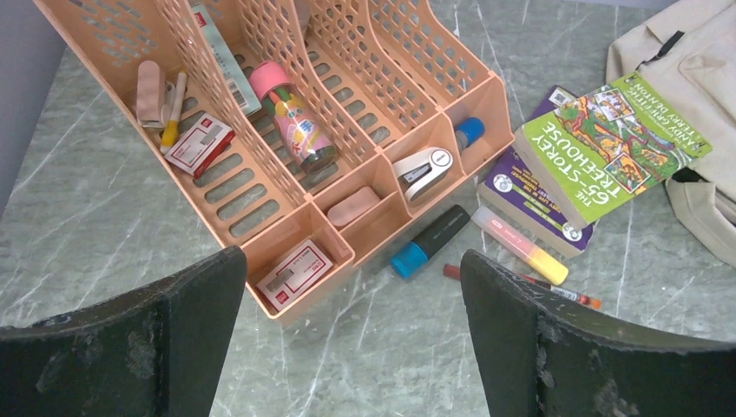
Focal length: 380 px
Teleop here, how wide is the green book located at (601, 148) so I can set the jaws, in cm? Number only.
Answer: 13.0
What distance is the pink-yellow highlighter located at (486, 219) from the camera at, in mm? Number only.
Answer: 419
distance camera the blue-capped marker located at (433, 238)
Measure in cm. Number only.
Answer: 40.1
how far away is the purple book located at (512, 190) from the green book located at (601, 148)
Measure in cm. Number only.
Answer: 11.5
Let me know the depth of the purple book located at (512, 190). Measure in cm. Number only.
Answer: 42.6
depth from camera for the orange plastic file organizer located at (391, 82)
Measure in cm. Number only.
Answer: 41.1
